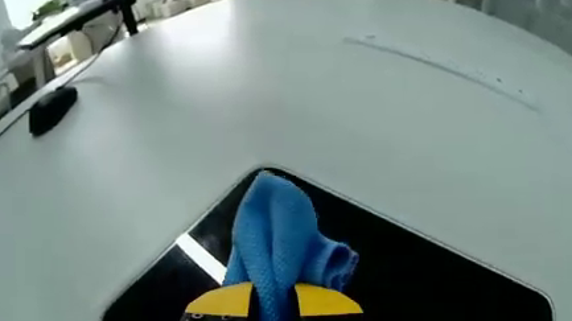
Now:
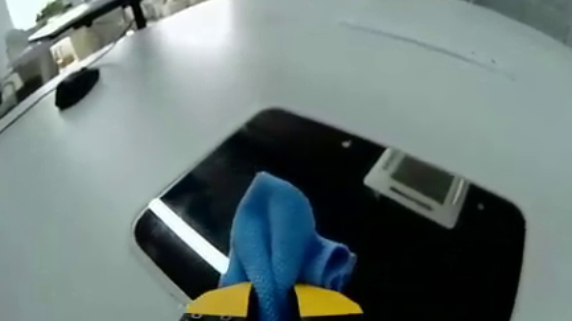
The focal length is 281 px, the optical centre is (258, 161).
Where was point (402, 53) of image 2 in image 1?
[418, 79]
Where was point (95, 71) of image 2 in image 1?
[73, 91]
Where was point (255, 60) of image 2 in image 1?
[249, 85]
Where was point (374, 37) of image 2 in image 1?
[386, 57]
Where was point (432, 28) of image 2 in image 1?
[447, 45]
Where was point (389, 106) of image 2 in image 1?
[406, 157]
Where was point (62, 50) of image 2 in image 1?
[60, 49]
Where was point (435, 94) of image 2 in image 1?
[458, 138]
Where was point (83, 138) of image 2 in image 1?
[54, 177]
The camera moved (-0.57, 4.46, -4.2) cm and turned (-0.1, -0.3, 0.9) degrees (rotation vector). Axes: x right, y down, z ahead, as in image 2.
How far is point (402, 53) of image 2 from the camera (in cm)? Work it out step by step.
Same point in image 1: (418, 79)
Lens distortion: too large to triangulate
Depth ≈ 30.9 cm
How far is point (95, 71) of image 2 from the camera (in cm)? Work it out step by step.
Same point in image 1: (73, 91)
Lens distortion: too large to triangulate
Depth ≈ 38.0 cm
